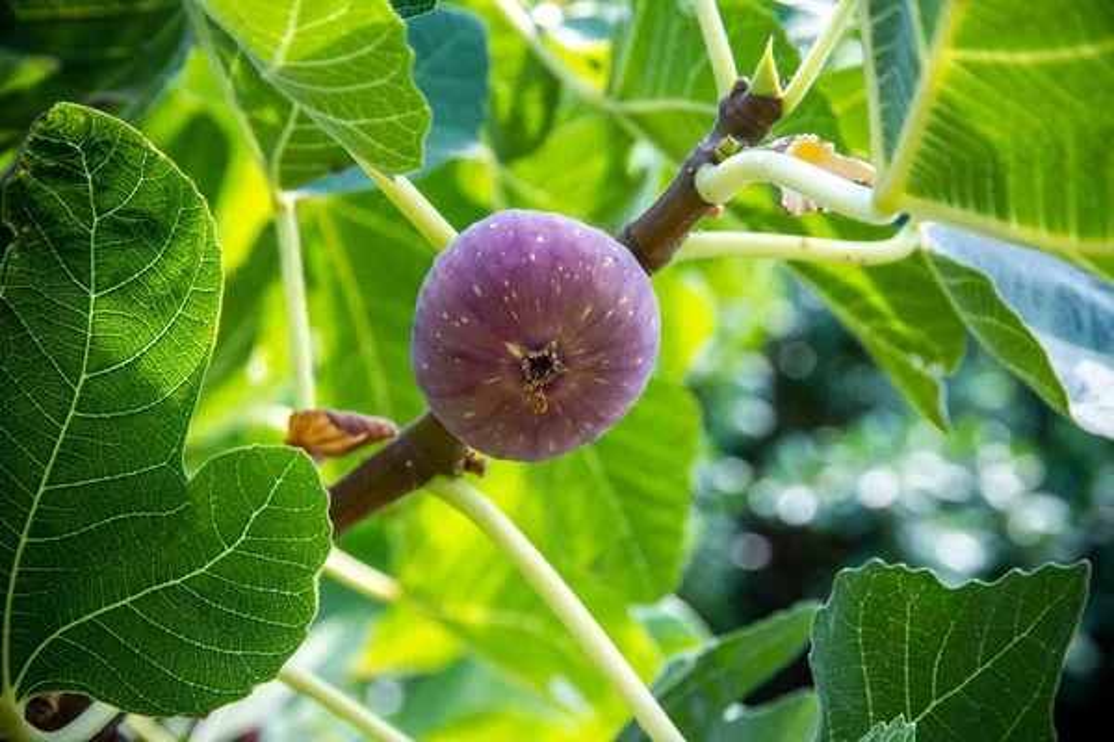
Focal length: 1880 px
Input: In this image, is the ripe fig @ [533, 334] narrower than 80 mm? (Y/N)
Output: Y
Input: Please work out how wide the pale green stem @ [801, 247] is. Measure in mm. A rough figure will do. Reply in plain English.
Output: The real-world width of the pale green stem @ [801, 247] is close to 5 mm.
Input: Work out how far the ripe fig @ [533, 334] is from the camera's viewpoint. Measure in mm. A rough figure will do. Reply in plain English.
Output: The range from the camera to the ripe fig @ [533, 334] is 353 mm.
